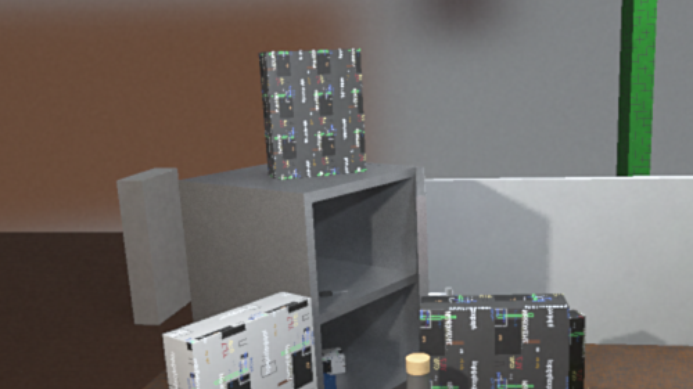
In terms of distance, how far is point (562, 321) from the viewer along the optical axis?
998mm

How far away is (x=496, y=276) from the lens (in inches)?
62.41

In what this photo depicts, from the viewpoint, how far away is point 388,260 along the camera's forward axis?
4.737ft

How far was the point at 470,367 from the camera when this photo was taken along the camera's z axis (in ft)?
3.36

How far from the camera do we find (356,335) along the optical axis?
60.25 inches

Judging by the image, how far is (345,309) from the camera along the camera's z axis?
4.126 ft

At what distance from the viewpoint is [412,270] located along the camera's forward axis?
4.630 feet

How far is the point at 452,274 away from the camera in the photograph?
1.61 metres

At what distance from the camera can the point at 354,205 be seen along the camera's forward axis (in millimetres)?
1477

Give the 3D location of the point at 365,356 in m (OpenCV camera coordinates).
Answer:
(0.037, 0.324, 1.525)

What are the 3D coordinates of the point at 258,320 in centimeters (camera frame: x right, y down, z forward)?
(-11.5, 16.7, 101.9)
